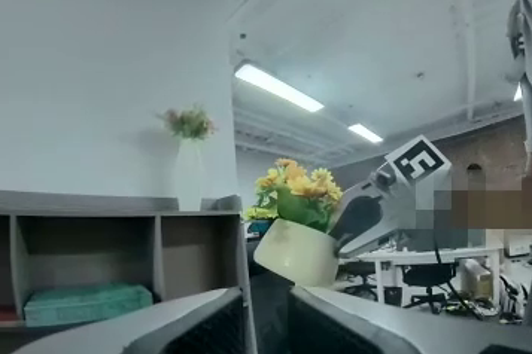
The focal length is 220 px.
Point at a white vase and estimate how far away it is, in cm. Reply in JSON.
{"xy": [298, 253], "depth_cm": 28.3}
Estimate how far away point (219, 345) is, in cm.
8.1
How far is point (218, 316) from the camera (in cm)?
8.4
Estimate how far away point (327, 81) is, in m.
1.874
